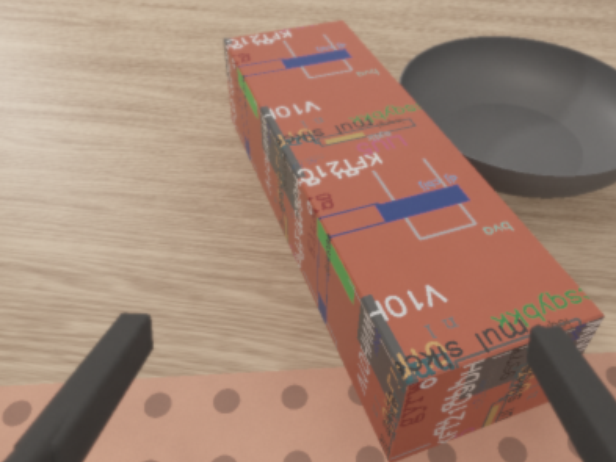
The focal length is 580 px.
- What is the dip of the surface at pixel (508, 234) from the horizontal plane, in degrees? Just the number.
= 0
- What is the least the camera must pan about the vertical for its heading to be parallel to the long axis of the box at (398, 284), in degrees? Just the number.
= 20
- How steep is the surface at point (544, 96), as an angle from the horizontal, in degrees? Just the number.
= 30
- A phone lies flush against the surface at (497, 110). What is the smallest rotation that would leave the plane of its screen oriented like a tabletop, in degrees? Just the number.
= 1
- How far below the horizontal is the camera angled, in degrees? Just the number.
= 46
